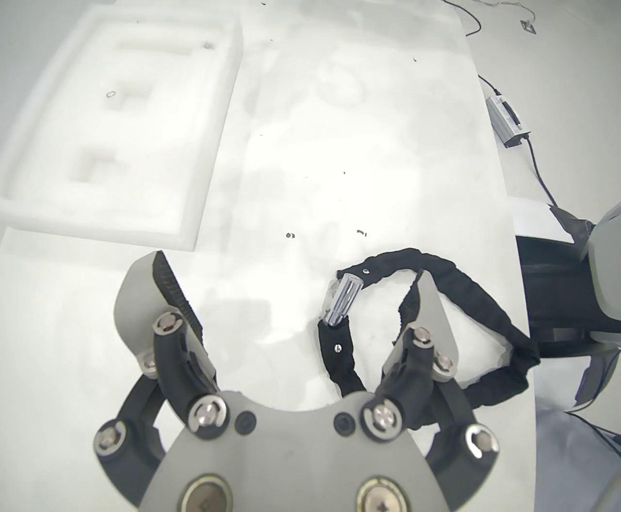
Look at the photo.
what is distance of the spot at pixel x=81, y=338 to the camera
The spot at pixel x=81, y=338 sits about 20.7cm away.
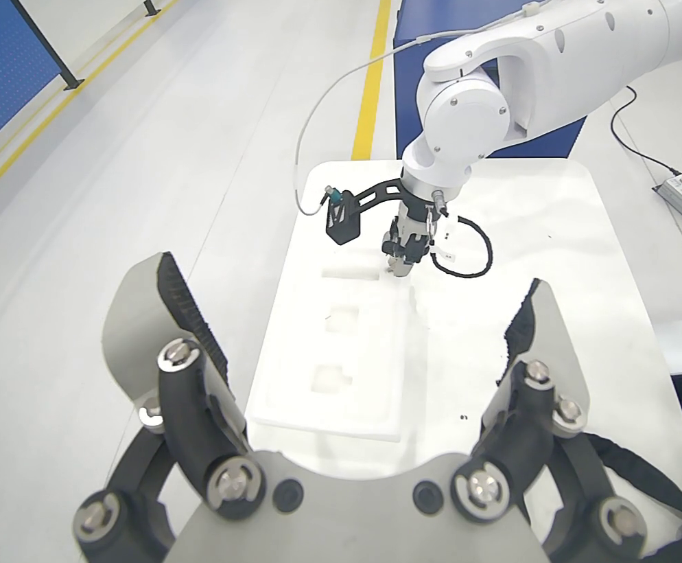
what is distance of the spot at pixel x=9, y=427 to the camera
The spot at pixel x=9, y=427 sits about 117.4cm away.
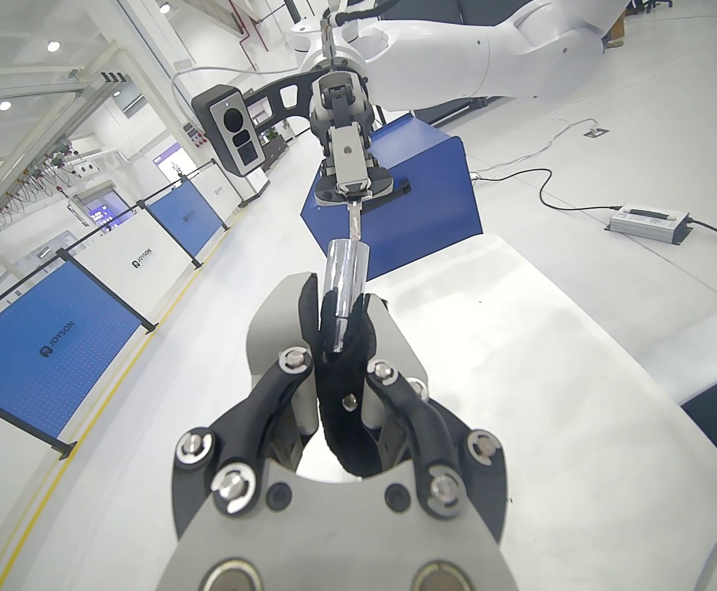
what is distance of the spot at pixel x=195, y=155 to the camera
The spot at pixel x=195, y=155 sits about 518.5cm away.
